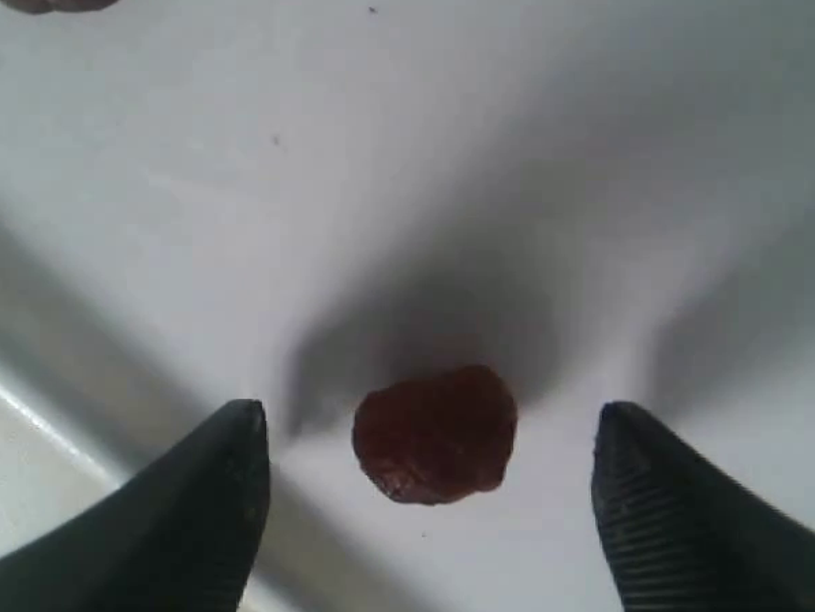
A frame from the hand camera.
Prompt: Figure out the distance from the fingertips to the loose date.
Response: 1.1 cm

